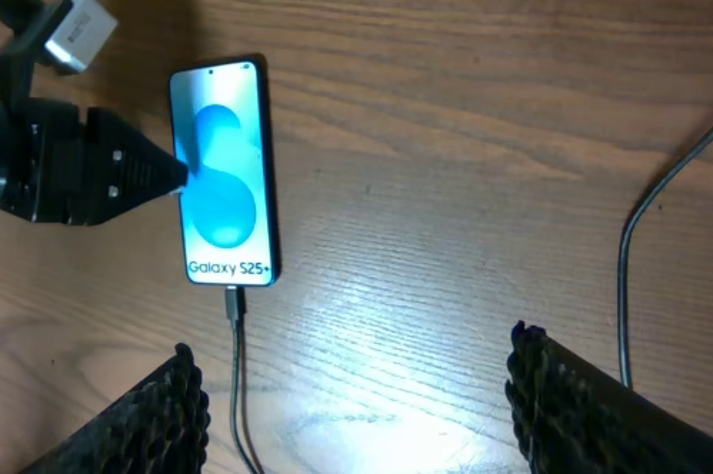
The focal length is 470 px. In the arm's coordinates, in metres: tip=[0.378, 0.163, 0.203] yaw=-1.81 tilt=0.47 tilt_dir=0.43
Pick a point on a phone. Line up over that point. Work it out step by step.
Phone: at (220, 97)
Where the gripper would land: (442, 250)
Gap right in the image ≈ -0.150 m
Gap up in the image ≈ 0.100 m
Image right, in the arm's axes = (cos(yaw), sin(yaw)) = (cos(-1.81), sin(-1.81)) = (-0.237, -0.972)
Image up, in the arm's axes = (-sin(yaw), cos(yaw)) = (0.972, -0.237)
Move = gap right × image right + gap up × image up = -0.150 × (-0.237, -0.972) + 0.100 × (0.972, -0.237) = (0.133, 0.122) m
Goal = tip + move = (0.378, 0.163) + (0.133, 0.122) = (0.511, 0.285) m
Distance to move = √(0.133² + 0.122²) = 0.180 m
Lined up to begin with (within 0.02 m)? 0.180 ≥ 0.02, so no
